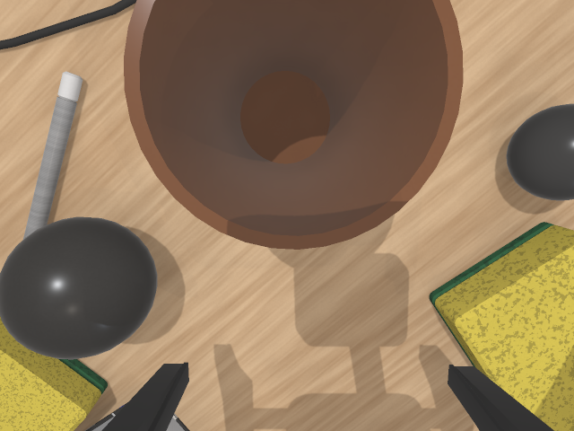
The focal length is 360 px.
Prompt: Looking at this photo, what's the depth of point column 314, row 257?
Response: From where the picture was taken, point column 314, row 257 is about 17.8 cm away.

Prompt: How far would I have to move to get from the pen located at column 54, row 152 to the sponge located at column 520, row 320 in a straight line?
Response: Measured in 3D, the distance from the pen located at column 54, row 152 to the sponge located at column 520, row 320 is 21.6 cm.

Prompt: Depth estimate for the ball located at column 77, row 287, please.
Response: Along the camera's viewing axis, the ball located at column 77, row 287 is 12.3 cm out.

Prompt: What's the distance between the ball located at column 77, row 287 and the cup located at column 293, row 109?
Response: The ball located at column 77, row 287 and the cup located at column 293, row 109 sit about 11.0 cm from each other.

